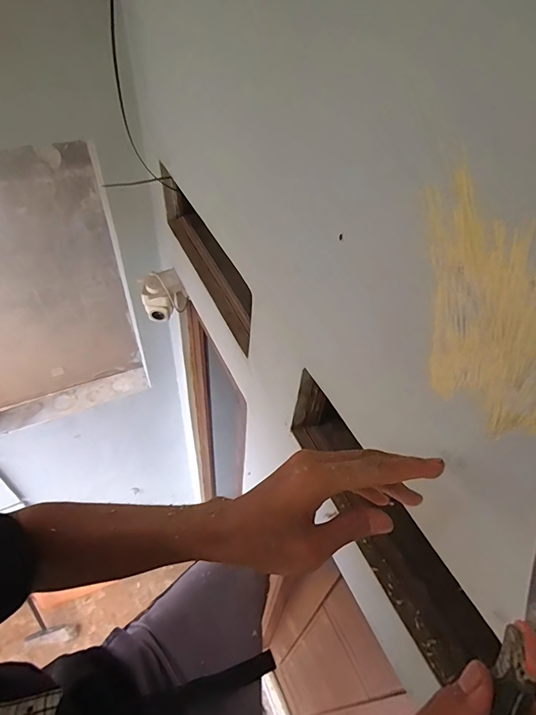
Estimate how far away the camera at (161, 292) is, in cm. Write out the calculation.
Opposite edges: (146, 275), (169, 320)
Real size ≈ 13.0 cm
Apparent size = √((169 - 146)² + (320 - 275)²) = 51 px
Focal length ≈ 420 px
Distance = focal length · real size / apparent size = 420 · 13.0 / 51 = 107.1 cm
